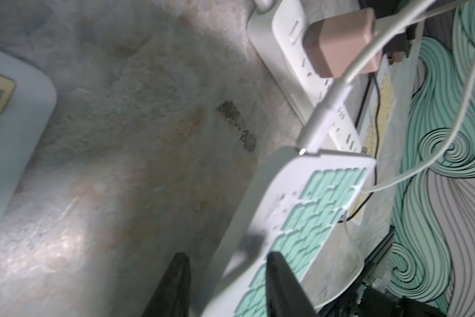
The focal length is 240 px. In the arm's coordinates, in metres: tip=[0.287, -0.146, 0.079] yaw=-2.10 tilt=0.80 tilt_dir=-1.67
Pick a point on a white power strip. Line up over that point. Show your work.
White power strip: at (283, 26)
Going straight down, the gripper lands at: (147, 199)
Offset right in the image ≈ 0.100 m
Offset up in the image ≈ 0.101 m
Image right, in the arm's axes = (cos(yaw), sin(yaw)) = (cos(-2.10), sin(-2.10)) = (-0.505, -0.863)
Image up, in the arm's axes = (-sin(yaw), cos(yaw)) = (0.863, -0.505)
Move = offset right × image right + offset up × image up = 0.100 × (-0.505, -0.863) + 0.101 × (0.863, -0.505) = (0.037, -0.137) m
New position = tip + move = (0.287, -0.146) + (0.037, -0.137) = (0.324, -0.283) m
Distance to move = √(0.037² + (-0.137)²) = 0.142 m
Lined up before the move (within 0.02 m)? 0.142 ≥ 0.02, so no
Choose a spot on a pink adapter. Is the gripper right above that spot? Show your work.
Pink adapter: at (341, 43)
Going straight down, the gripper lands at: (147, 199)
Offset right in the image ≈ 0.127 m
Offset up in the image ≈ 0.089 m
Image right, in the arm's axes = (cos(yaw), sin(yaw)) = (cos(-2.10), sin(-2.10)) = (-0.505, -0.863)
Image up, in the arm's axes = (-sin(yaw), cos(yaw)) = (0.863, -0.505)
Move = offset right × image right + offset up × image up = 0.127 × (-0.505, -0.863) + 0.089 × (0.863, -0.505) = (0.013, -0.155) m
New position = tip + move = (0.287, -0.146) + (0.013, -0.155) = (0.300, -0.301) m
Distance to move = √(0.013² + (-0.155)²) = 0.156 m
Lined up (within 0.02 m)? 0.156 ≥ 0.02, so no
